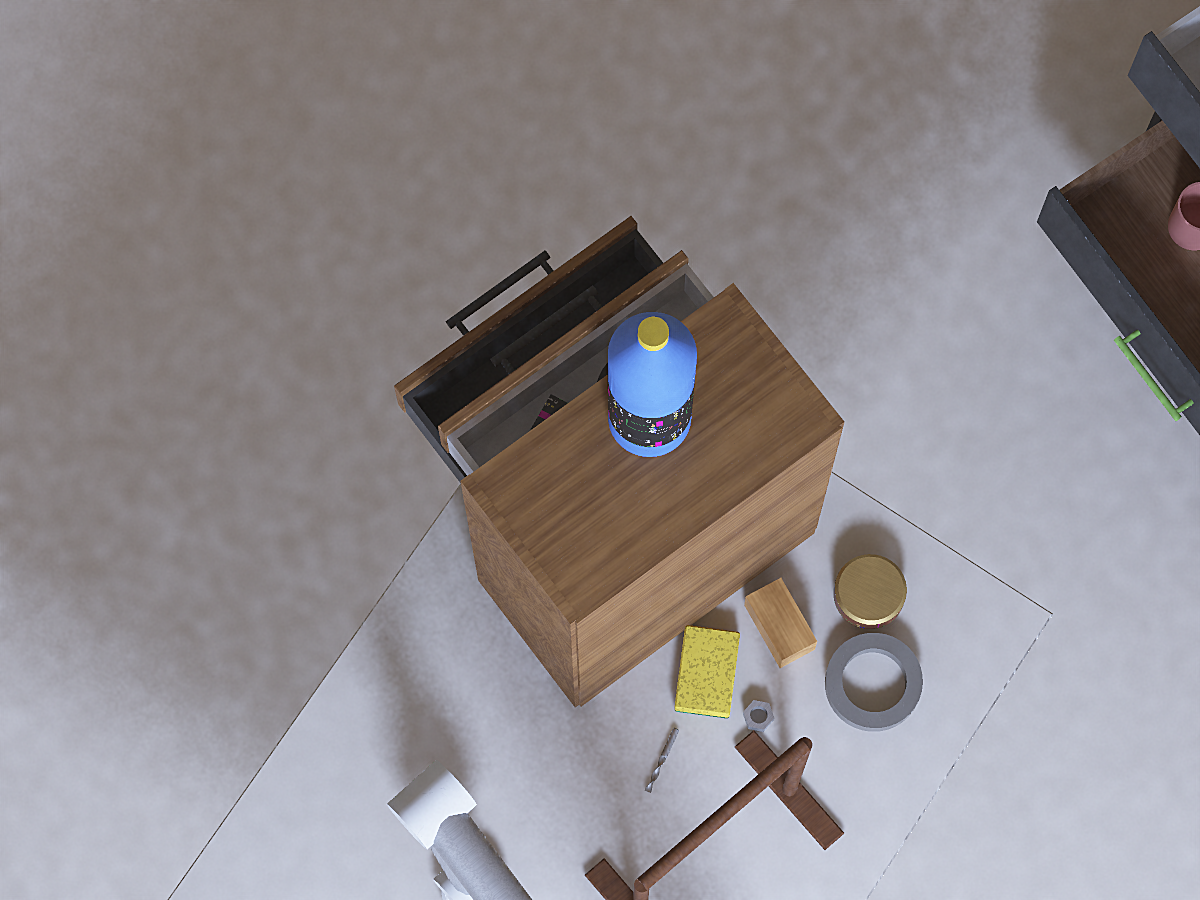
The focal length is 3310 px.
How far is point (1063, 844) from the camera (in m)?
4.608
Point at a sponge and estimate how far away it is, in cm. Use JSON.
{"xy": [707, 671], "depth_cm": 388.9}
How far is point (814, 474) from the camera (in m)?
3.614
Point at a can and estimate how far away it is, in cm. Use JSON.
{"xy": [870, 591], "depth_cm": 390.1}
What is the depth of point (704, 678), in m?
3.886
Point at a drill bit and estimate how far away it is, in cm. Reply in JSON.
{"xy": [662, 758], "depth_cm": 388.1}
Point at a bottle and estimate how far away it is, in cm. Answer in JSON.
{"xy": [651, 383], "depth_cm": 323.9}
